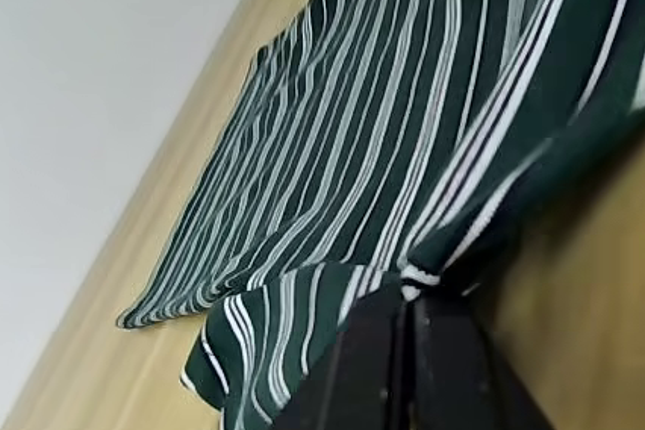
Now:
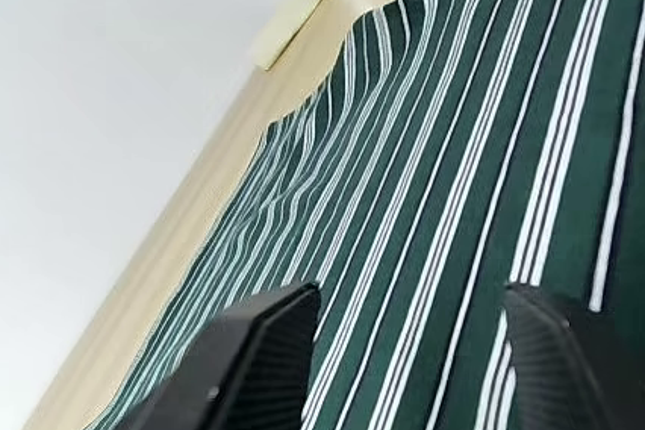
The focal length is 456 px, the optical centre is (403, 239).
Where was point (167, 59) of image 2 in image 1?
out of view
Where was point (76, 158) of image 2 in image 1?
[71, 81]
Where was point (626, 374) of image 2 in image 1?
on the gripper
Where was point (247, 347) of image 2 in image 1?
on the gripper
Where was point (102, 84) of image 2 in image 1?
out of view
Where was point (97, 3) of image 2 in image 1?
out of view
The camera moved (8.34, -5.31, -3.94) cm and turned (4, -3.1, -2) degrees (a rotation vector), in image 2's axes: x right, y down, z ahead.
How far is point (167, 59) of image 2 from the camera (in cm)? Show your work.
Match in image 1: out of view, so can't triangulate
Depth by eye ≈ 70.3 cm
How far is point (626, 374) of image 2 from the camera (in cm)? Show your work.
Match in image 1: it moves with the camera, so can't triangulate
Depth by eye ≈ 6.3 cm
